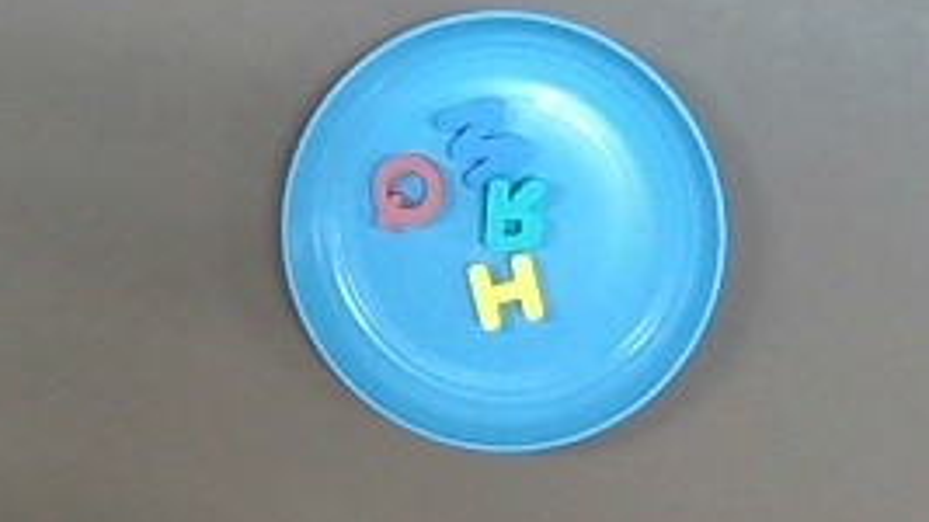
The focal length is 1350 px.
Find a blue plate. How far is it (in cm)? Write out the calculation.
Pixel: (502, 200)
Opposite edges: (283, 233), (725, 233)
Size in pixels = 725 − 283 = 442 px
Physical size ≈ 19.8 cm
Depth = focal length × physical size ÷ size in pixels = 1350 × 19.8 ÷ 442 = 60.5 cm
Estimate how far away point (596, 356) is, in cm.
61.5
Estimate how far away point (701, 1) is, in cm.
61.1
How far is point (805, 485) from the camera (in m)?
0.62
